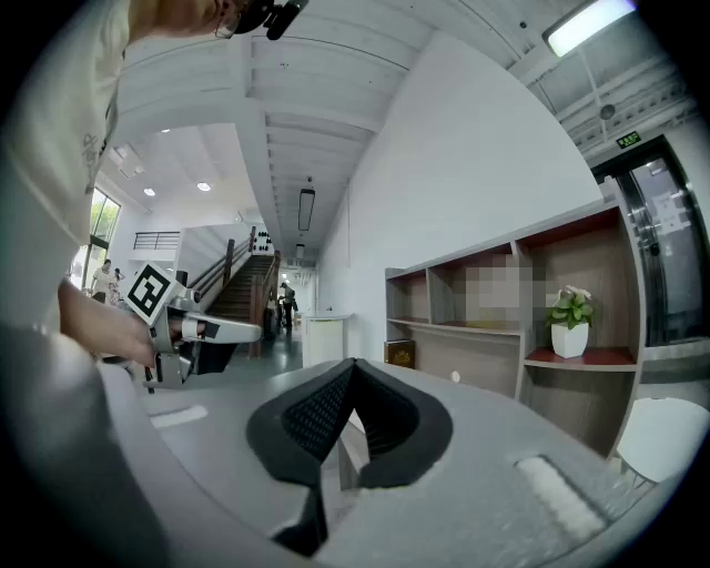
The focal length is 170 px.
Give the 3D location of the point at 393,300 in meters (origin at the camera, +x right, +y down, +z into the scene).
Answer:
(0.198, 0.118, 0.853)

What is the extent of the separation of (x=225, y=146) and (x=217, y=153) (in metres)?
0.245

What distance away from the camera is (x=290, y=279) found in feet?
16.252

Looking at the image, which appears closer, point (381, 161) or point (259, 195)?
point (381, 161)

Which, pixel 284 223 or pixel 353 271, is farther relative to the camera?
pixel 284 223

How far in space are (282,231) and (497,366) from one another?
4064 mm

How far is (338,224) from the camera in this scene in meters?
2.652

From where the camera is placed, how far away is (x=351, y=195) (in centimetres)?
208.3

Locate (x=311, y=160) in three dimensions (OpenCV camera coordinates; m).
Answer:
(-0.547, -1.458, 1.800)

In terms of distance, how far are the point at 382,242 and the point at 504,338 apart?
38.81 inches

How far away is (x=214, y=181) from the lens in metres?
2.625

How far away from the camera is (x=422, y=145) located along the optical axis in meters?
0.766

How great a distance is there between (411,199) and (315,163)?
1618 mm

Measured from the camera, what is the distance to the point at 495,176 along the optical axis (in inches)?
16.53

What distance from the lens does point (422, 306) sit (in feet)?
2.541

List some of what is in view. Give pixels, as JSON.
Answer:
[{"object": "plant", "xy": [570, 322]}]

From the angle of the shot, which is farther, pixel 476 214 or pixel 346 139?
pixel 346 139

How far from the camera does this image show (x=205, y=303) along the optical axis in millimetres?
2817
